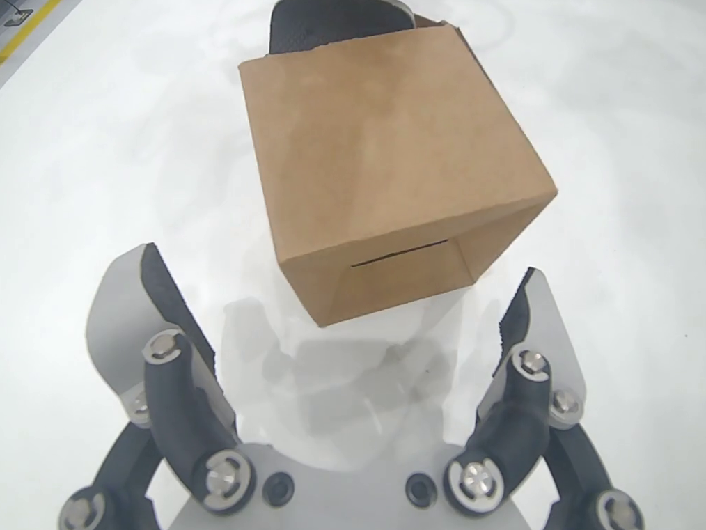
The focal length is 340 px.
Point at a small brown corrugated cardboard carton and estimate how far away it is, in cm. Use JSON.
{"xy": [400, 173], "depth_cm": 9.6}
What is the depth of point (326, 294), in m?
0.119
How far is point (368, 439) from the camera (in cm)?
13.9
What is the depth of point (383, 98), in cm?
10.8
